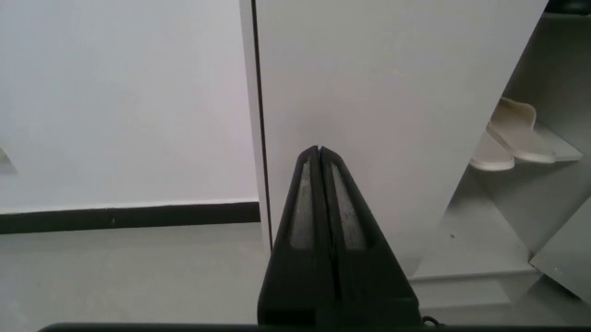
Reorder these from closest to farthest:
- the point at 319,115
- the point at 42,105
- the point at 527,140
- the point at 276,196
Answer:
the point at 319,115 < the point at 276,196 < the point at 527,140 < the point at 42,105

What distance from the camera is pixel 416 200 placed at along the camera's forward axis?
38.0 cm

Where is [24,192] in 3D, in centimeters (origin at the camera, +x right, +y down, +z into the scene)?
(-60.6, 5.1, 67.2)

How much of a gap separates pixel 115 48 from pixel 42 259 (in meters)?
0.54

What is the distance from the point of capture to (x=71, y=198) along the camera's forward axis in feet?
2.27

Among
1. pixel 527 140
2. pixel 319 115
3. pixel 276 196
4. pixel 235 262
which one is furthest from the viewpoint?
pixel 235 262

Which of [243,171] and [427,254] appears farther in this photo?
[243,171]

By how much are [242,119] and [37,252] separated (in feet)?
1.95

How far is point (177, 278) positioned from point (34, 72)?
1.543 ft

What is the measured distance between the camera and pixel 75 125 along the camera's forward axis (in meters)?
0.58

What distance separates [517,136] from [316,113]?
1.231 feet

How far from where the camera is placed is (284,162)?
30.8 centimetres

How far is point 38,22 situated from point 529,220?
90.6 centimetres

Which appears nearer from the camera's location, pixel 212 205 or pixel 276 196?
pixel 276 196

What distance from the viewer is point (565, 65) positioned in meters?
0.48

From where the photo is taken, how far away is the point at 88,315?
596mm

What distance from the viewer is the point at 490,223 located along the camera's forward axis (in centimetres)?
61.6

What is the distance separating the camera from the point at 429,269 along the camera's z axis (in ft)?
1.78

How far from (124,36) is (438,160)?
0.50 meters

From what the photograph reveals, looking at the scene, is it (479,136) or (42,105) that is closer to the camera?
(479,136)

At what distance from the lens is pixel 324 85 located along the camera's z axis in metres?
0.26

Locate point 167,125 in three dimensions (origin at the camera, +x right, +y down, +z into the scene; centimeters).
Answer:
(-24.8, -8.6, 58.9)

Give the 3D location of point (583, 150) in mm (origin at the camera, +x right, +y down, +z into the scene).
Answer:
(443, -29, 459)
